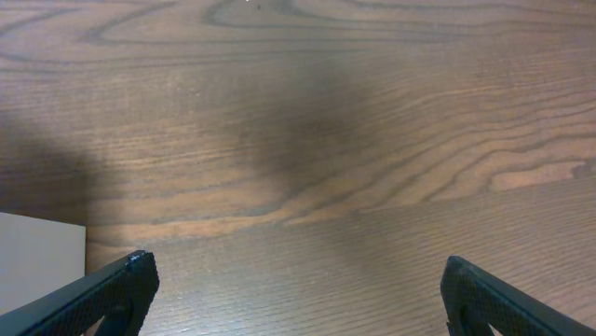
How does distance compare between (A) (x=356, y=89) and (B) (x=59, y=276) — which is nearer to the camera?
(B) (x=59, y=276)

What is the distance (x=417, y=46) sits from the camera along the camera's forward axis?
1.229 ft

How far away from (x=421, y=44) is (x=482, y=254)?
0.254 metres

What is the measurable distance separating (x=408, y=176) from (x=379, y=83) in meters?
0.115

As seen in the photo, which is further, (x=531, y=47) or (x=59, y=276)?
(x=531, y=47)

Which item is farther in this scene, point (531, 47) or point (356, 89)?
point (531, 47)

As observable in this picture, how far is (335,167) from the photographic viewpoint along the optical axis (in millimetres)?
317

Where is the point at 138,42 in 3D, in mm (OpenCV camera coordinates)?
(-181, -143, 347)

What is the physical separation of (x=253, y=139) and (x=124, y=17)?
0.725ft

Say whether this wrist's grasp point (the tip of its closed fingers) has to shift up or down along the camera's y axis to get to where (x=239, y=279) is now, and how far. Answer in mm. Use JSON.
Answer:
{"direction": "down", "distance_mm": 68}

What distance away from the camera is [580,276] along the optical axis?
299 mm

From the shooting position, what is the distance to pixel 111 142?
30.8cm

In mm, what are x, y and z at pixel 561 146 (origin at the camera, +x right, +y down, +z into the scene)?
(306, -24, 345)

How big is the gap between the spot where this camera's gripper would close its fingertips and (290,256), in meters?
0.198

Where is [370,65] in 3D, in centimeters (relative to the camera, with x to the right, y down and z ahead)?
(8.9, -12.0, 36.0)

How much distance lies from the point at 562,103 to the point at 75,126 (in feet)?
1.824

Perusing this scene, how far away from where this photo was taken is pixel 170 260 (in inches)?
10.92

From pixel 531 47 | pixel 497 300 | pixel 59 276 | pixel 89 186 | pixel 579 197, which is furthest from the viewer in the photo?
pixel 531 47

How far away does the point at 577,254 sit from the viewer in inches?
12.05

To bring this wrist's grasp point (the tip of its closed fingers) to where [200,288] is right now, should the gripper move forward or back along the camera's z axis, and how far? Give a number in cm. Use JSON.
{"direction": "forward", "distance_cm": 17.7}

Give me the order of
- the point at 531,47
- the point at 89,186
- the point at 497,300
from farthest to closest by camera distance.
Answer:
1. the point at 531,47
2. the point at 89,186
3. the point at 497,300

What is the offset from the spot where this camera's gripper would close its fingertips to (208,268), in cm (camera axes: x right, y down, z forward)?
(-8.0, 5.9, 18.3)

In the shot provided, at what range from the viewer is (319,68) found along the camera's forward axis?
354mm

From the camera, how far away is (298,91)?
1.122 ft

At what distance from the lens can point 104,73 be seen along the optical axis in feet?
1.088

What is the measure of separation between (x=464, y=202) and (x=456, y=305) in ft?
0.864

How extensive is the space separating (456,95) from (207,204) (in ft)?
1.014
